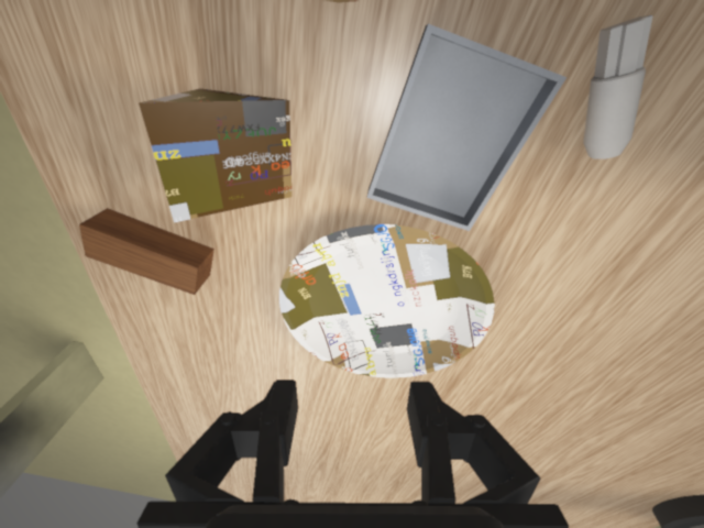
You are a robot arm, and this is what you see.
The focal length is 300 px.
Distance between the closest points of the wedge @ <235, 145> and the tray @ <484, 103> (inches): 1.6
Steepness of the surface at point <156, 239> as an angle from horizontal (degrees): 90
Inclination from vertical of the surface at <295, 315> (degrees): 55
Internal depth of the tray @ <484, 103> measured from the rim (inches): 0.4
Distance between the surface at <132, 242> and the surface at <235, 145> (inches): 3.6
